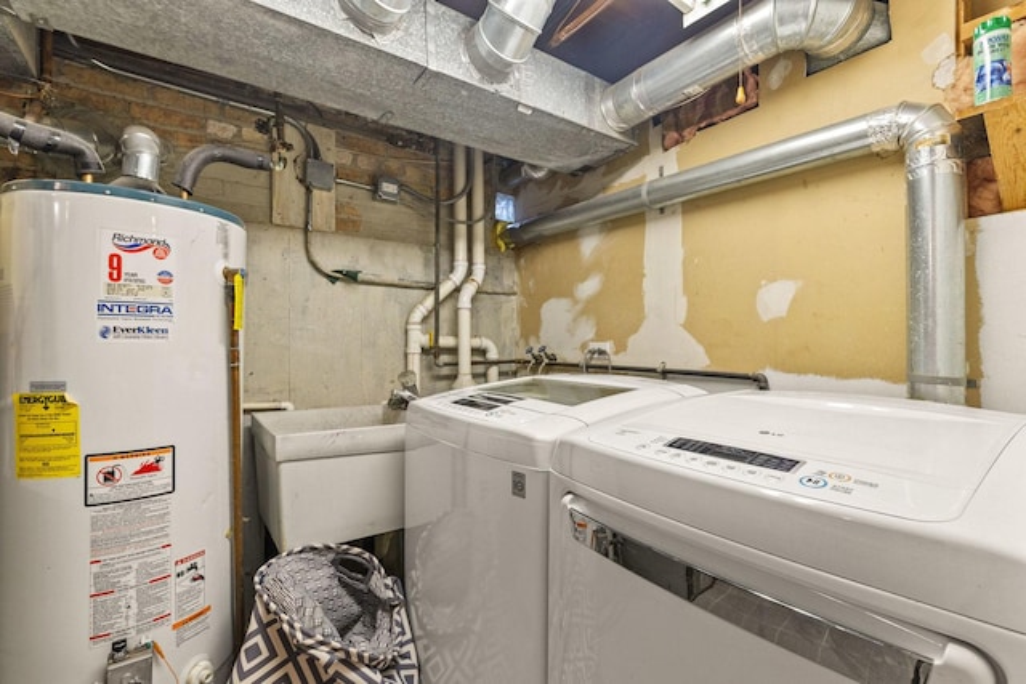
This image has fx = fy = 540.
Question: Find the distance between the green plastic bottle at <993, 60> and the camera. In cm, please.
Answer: Its depth is about 111.9 centimetres.

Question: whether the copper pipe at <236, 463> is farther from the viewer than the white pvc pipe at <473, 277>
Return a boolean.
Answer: False

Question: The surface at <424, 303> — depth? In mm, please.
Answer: The depth is 2272 millimetres.

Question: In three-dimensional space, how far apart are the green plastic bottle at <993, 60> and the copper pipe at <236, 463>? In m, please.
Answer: 1.938 metres

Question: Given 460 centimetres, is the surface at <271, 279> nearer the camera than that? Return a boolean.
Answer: True

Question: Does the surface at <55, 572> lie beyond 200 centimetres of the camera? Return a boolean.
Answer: False

